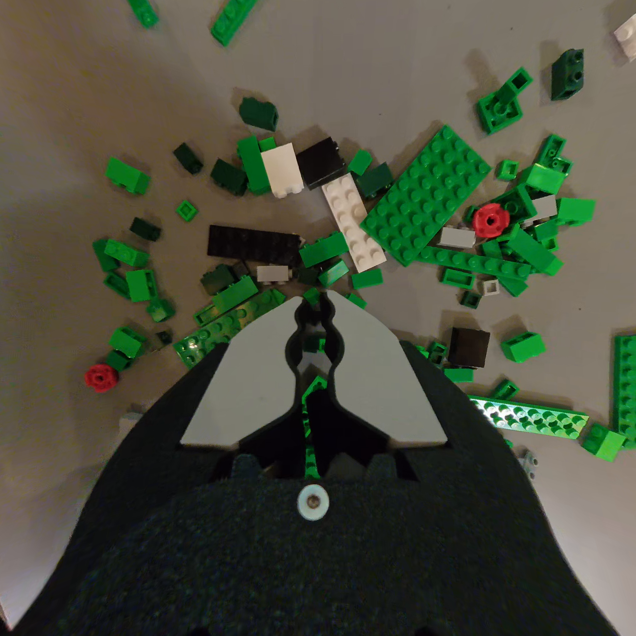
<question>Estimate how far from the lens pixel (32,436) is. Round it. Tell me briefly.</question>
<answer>The camera sees pixel (32,436) at a depth of 0.16 metres.</answer>
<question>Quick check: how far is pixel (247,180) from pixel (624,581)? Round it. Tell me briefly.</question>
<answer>The segment joining pixel (247,180) and pixel (624,581) has a length of 0.32 metres.</answer>
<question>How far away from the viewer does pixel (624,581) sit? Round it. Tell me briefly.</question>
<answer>Pixel (624,581) is at a depth of 0.16 metres.</answer>
